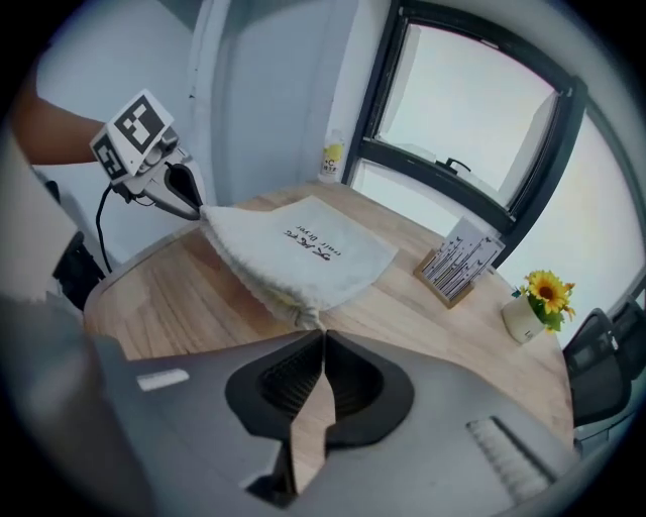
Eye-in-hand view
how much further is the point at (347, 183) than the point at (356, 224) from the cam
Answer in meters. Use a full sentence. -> Along the optical axis, the point at (347, 183) is offset behind the point at (356, 224) by 0.459 m.
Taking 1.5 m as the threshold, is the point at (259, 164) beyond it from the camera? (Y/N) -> N
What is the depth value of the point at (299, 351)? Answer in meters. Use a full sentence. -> The estimated depth of the point at (299, 351) from the camera is 0.074 m.
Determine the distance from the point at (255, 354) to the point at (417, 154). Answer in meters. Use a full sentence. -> The actual distance between the point at (255, 354) and the point at (417, 154) is close to 0.916 m.
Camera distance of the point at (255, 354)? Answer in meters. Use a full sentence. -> From the lens, the point at (255, 354) is about 0.061 m away.
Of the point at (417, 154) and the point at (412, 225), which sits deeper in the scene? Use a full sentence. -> Ranking the point at (417, 154) and the point at (412, 225) by depth, the farther comes out as the point at (417, 154).
